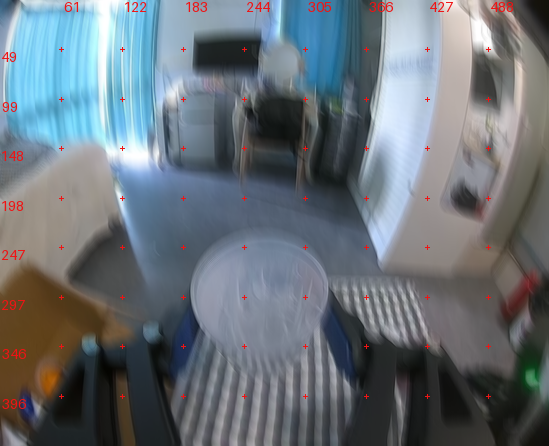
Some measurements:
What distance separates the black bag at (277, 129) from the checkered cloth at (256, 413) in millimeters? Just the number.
1525

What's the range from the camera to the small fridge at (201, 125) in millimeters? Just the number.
1974

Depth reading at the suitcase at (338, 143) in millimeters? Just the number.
1911

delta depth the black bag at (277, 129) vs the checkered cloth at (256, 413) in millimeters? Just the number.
1261

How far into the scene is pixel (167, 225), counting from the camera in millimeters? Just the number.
1339

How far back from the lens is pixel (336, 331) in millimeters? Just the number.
80

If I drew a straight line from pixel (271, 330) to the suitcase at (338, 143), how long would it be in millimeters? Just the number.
2068

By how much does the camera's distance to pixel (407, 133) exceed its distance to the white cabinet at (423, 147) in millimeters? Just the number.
164

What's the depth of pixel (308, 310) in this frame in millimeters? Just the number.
86

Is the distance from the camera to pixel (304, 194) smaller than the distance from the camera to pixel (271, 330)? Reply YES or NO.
NO

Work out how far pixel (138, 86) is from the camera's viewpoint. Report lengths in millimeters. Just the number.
2102

